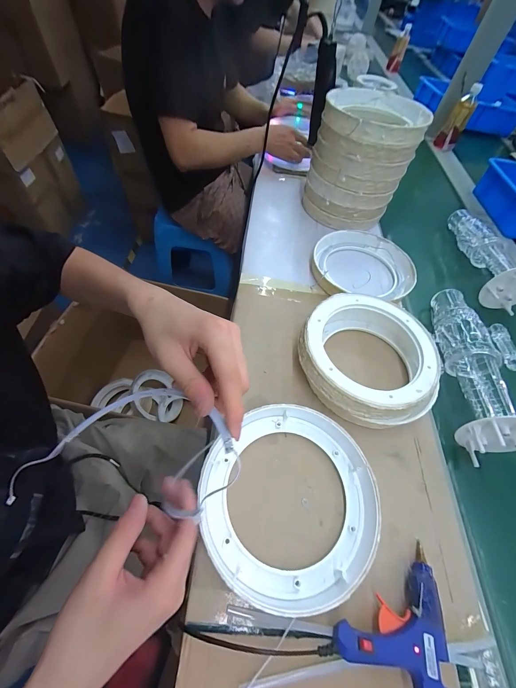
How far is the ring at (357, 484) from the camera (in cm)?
34.3
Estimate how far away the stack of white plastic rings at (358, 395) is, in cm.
44.4
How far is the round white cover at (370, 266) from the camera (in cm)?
59.9
